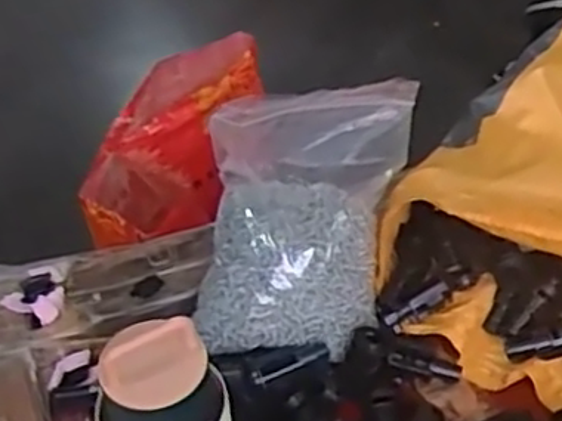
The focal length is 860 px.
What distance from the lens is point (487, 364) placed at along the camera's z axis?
0.61 m

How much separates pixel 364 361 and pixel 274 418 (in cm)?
8.3

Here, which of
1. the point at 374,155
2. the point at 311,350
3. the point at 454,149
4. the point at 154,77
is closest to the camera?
the point at 311,350

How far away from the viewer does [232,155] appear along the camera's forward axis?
59.7 centimetres

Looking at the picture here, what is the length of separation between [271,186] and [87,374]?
0.19 meters

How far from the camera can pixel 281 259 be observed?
1.886 ft

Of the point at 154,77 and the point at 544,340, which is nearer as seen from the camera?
the point at 544,340

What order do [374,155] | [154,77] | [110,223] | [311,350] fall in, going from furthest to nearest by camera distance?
[154,77]
[110,223]
[374,155]
[311,350]

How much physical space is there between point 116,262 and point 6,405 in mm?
137

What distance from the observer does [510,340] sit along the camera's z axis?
0.61 m

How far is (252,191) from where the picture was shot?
0.63 meters

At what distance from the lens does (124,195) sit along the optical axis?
96.7 centimetres

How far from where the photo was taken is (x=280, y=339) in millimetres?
581

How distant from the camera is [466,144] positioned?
0.70 metres

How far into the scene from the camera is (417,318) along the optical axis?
0.61 m

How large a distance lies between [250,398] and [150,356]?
0.11 metres

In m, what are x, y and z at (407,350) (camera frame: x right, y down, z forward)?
(0.089, 0.099, 0.604)

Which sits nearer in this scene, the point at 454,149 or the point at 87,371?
the point at 87,371

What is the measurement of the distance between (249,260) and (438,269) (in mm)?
150

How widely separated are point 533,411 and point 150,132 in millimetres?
541

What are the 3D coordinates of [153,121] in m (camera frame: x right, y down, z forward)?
(-0.141, -0.098, 0.953)

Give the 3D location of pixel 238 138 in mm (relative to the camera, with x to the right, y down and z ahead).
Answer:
(-29, -49, 588)
